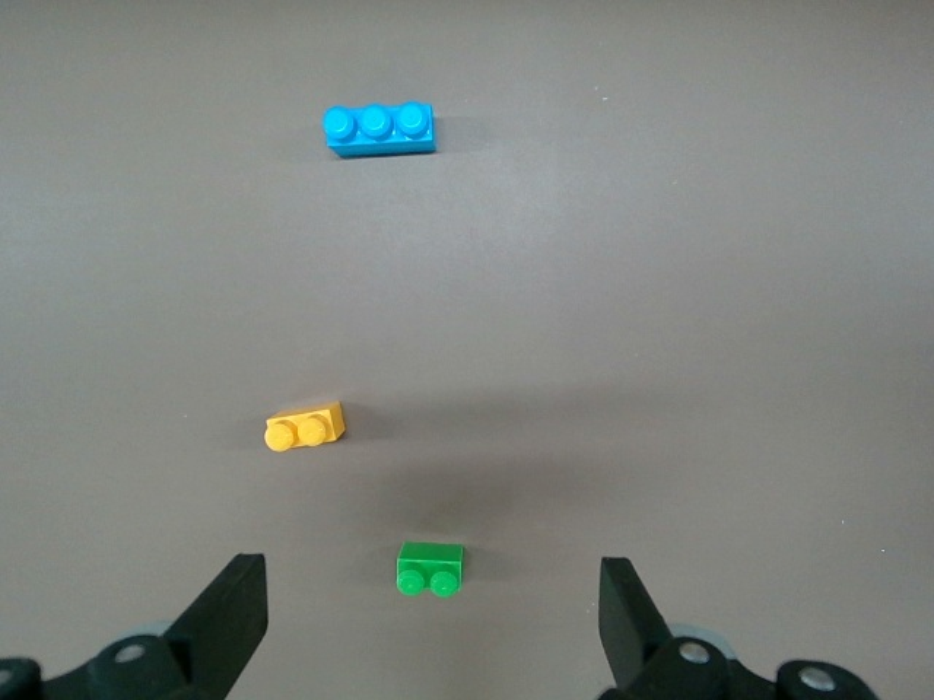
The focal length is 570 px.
To centre the yellow block at pixel (313, 426) in the next shot, should the wrist yaw right or left?
A: right
B: left
B

Viewing this photo on a small screen that starts at the top and scrolls down, which of the yellow block at pixel (313, 426) or the green brick at pixel (429, 565) comes into view first?
A: the green brick
B: the yellow block
B

